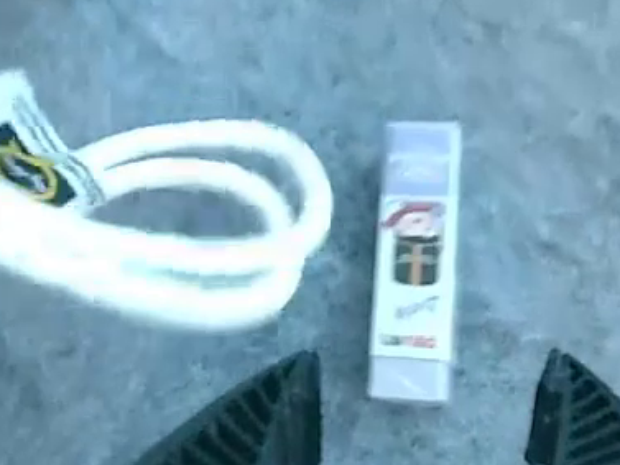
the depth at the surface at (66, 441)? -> approx. 17.0 centimetres
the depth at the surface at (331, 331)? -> approx. 17.0 centimetres
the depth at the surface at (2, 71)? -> approx. 19.5 centimetres
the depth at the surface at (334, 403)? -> approx. 16.6 centimetres
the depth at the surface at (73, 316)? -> approx. 17.7 centimetres
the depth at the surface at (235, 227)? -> approx. 17.9 centimetres
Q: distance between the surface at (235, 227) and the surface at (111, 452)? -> approx. 5.7 centimetres
